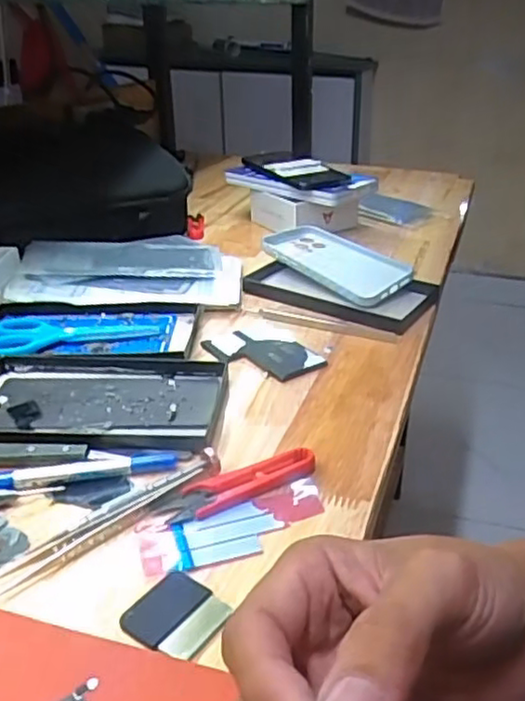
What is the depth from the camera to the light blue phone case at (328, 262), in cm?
70.1
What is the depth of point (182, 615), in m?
0.31
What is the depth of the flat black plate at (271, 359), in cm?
53.6
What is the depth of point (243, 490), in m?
0.38
